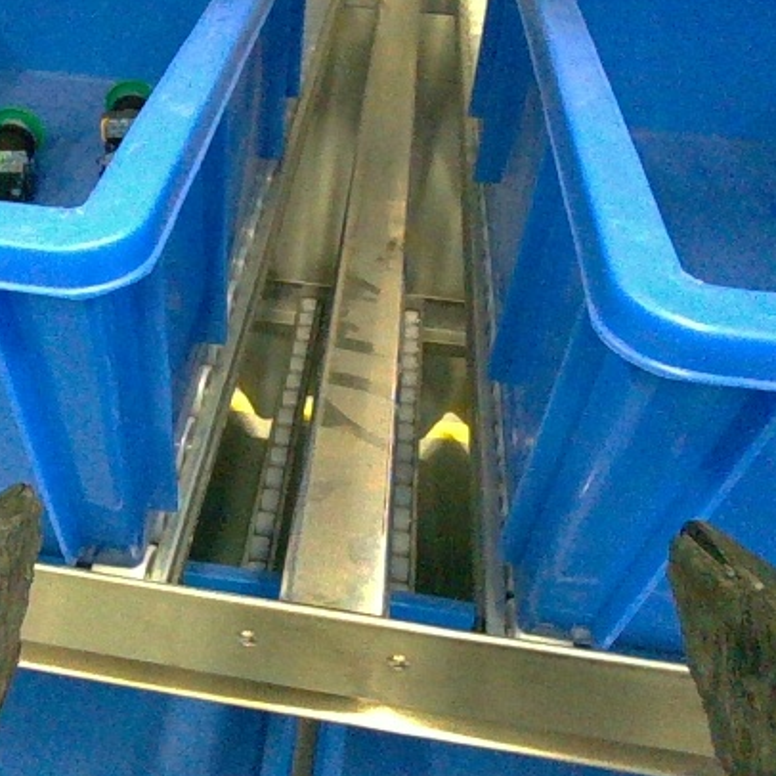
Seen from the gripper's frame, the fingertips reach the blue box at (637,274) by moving 0.07 m right, 0.00 m up and 0.08 m forward.
